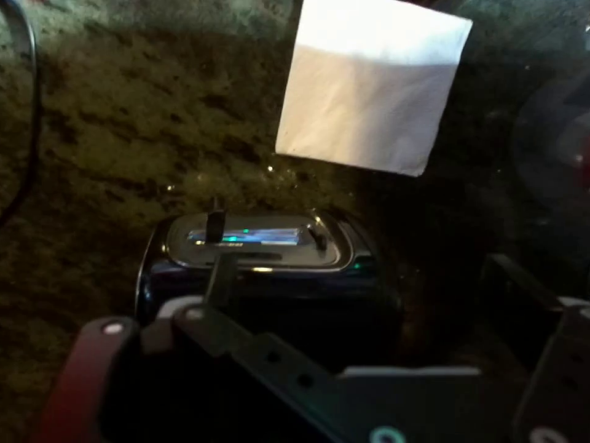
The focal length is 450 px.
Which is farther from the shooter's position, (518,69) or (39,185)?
(518,69)

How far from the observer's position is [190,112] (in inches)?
15.29

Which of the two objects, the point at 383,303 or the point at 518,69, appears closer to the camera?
the point at 383,303

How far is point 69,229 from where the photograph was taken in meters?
0.396

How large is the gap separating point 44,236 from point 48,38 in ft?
0.548

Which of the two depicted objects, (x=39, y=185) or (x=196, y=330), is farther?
(x=39, y=185)

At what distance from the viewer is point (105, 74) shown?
0.361 metres

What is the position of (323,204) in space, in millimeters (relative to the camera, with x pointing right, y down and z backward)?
(28, -17, -453)

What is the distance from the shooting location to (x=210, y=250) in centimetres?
31.7

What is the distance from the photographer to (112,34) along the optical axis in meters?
0.353

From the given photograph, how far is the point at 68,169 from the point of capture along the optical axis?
1.242 ft

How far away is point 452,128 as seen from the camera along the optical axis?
1.505 feet

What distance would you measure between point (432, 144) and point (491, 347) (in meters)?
0.287

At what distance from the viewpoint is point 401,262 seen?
0.501m

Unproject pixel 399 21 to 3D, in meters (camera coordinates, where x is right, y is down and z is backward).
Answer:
(0.092, -0.177, -0.406)

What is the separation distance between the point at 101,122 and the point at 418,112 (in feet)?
0.952

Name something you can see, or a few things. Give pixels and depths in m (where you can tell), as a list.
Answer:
- cord (33,122)
- toaster (268,283): 0.289 m

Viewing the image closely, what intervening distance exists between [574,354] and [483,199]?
43.1 centimetres
